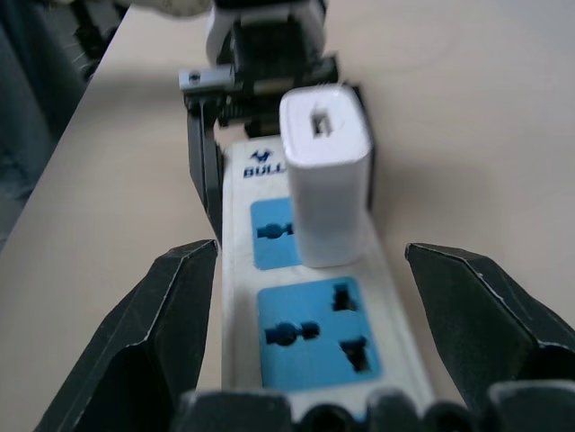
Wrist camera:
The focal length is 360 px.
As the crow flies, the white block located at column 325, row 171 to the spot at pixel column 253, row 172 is 0.059 metres.
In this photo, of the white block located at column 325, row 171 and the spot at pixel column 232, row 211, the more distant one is the spot at pixel column 232, row 211.
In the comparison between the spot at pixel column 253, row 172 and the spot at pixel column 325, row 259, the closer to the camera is the spot at pixel column 325, row 259.
